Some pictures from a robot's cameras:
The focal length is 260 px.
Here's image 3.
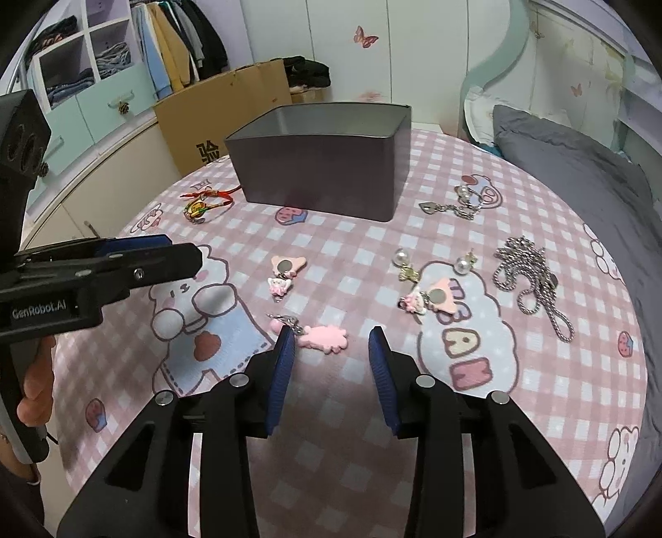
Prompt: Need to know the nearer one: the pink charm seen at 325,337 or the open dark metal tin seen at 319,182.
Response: pink charm

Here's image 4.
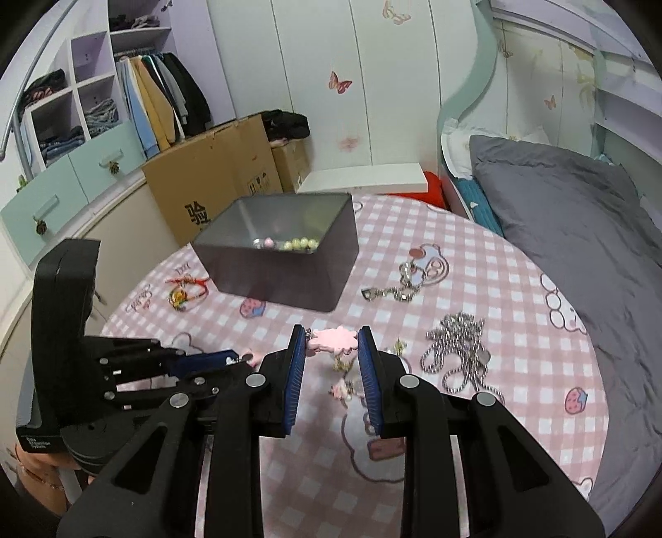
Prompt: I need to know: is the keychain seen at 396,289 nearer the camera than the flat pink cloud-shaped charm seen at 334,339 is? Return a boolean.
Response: False

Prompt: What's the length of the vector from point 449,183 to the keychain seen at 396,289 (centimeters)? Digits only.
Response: 107.7

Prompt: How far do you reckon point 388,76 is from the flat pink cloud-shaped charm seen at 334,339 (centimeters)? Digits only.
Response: 135.9

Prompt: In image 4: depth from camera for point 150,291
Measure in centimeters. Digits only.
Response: 29.2

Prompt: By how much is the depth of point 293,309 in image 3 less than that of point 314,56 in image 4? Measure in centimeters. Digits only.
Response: 81.9

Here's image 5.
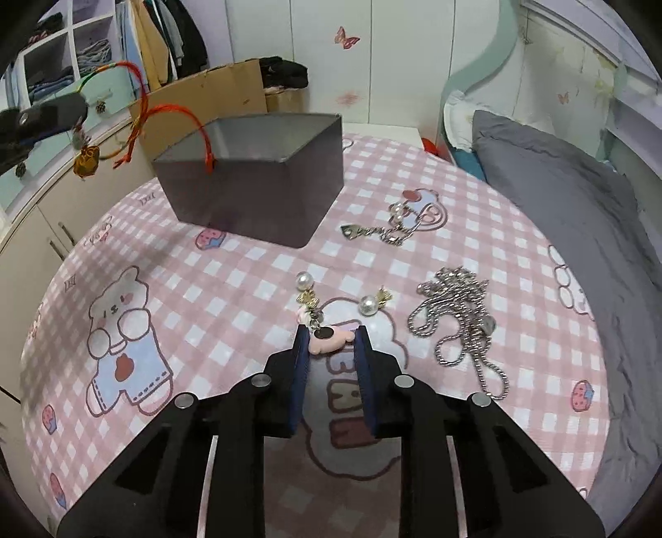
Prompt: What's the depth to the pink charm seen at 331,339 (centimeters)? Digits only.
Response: 12.8

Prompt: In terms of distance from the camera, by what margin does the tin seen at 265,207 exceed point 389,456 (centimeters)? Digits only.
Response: 6.6

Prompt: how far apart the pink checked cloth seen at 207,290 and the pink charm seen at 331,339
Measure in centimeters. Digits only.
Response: 9.1

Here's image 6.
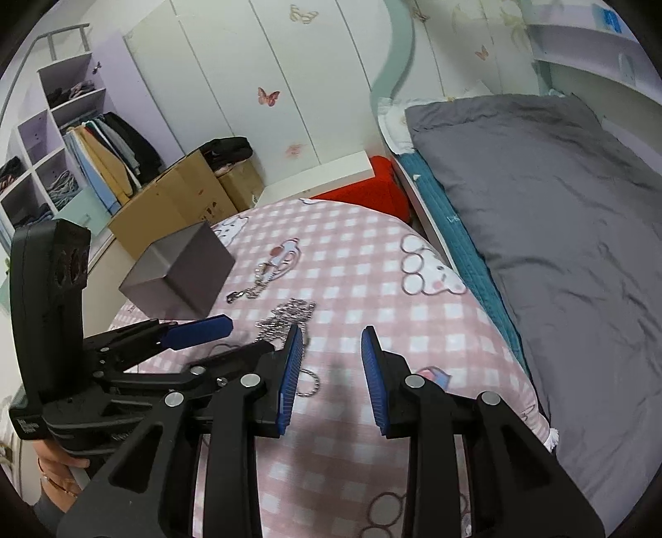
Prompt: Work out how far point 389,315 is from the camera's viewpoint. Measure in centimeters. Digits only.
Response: 17.6

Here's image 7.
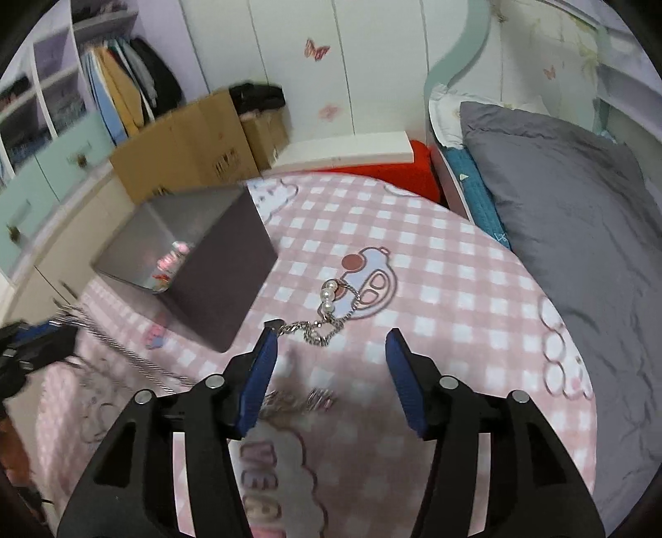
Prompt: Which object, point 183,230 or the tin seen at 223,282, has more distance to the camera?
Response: point 183,230

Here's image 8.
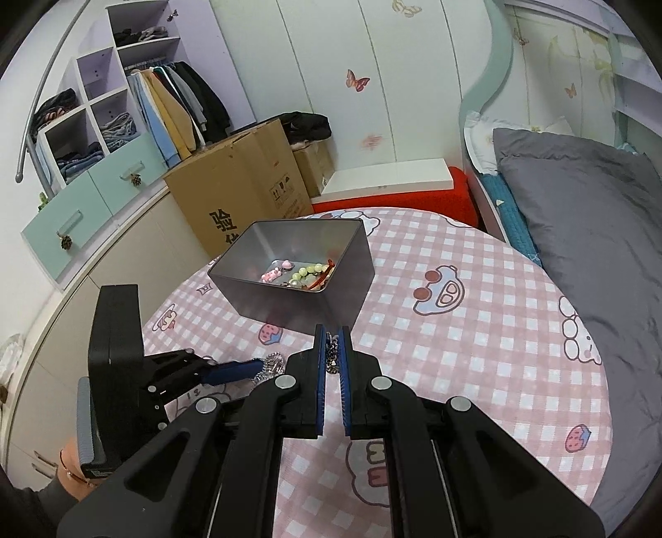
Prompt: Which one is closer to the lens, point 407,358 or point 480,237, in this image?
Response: point 407,358

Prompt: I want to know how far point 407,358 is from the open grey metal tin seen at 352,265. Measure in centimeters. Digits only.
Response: 9.0

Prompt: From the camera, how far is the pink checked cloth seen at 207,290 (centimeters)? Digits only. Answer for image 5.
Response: 15.8

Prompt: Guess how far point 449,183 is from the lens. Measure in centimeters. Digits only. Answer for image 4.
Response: 107.8

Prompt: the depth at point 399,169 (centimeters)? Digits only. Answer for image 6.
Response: 103.6

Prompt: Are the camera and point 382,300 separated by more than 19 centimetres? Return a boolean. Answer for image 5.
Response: False

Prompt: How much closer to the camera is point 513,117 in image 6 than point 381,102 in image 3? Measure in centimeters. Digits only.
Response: 41.5

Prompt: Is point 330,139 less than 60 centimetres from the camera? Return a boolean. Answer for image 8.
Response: False

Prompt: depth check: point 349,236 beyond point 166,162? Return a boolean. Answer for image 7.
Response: False

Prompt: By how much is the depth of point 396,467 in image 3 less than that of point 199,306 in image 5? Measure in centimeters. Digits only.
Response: 6.4

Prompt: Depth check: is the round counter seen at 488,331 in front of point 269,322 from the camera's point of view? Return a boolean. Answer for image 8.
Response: True

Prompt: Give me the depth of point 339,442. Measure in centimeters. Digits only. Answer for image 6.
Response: 12.4

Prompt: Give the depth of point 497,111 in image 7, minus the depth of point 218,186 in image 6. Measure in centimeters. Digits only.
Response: -30.3

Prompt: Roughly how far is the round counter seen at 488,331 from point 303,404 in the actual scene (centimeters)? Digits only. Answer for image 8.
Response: 18.1

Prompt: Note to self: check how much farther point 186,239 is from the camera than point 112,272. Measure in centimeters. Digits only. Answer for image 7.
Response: 6.7

